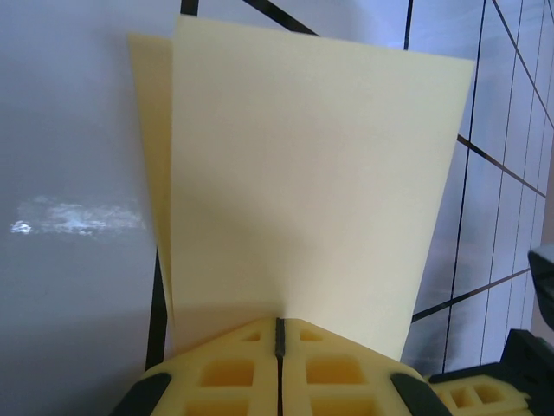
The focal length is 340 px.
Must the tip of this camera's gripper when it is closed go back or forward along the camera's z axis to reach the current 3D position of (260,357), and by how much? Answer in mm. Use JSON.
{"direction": "back", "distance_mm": 24}

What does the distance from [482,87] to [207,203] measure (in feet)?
0.74

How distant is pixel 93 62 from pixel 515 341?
220 mm

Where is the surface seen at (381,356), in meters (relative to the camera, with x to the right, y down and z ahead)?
(0.022, 0.030, 0.070)

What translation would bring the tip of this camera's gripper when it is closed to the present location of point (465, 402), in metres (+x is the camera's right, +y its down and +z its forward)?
(0.084, 0.053, 0.059)

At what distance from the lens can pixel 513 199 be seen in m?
0.33

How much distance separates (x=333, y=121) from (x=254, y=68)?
0.094ft

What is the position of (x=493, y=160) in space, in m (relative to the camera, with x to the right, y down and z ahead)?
(0.169, -0.038, 0.262)

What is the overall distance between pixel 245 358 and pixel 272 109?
0.06 m

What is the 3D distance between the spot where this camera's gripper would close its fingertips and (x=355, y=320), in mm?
43

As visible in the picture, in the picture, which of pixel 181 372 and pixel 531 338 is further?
pixel 531 338

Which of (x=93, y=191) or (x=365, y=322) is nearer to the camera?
(x=93, y=191)

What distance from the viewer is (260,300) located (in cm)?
9.2

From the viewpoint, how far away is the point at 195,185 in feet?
0.25

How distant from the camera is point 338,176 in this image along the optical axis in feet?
0.34

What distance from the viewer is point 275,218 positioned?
0.09 metres

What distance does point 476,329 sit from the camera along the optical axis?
27.0cm

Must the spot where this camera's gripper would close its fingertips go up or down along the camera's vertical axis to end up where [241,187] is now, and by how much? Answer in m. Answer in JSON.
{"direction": "up", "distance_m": 0.040}

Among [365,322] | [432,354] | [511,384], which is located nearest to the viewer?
[365,322]

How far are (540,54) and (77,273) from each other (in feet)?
1.57

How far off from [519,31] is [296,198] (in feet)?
1.03

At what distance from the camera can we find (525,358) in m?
0.17

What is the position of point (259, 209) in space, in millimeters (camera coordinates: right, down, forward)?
(-4, 0, 87)

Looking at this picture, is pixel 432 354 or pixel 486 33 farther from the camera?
pixel 486 33

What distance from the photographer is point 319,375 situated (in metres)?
0.07

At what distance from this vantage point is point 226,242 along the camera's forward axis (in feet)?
0.27

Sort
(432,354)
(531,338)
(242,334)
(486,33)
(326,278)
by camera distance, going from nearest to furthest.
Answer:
(242,334)
(326,278)
(531,338)
(432,354)
(486,33)
